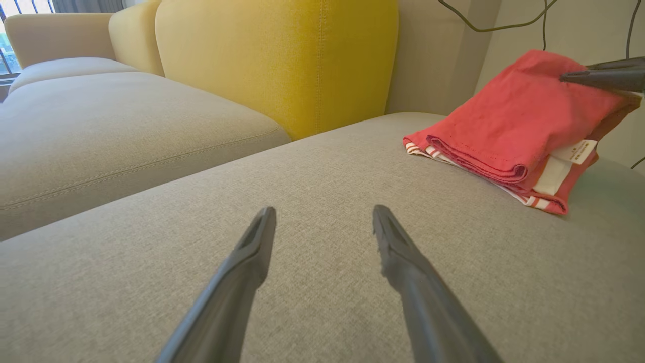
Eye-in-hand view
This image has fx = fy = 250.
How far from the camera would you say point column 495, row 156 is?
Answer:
0.262 m
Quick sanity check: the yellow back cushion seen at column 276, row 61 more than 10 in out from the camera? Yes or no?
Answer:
yes
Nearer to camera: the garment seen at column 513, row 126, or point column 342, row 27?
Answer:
the garment seen at column 513, row 126
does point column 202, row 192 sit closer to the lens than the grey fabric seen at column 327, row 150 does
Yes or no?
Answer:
yes
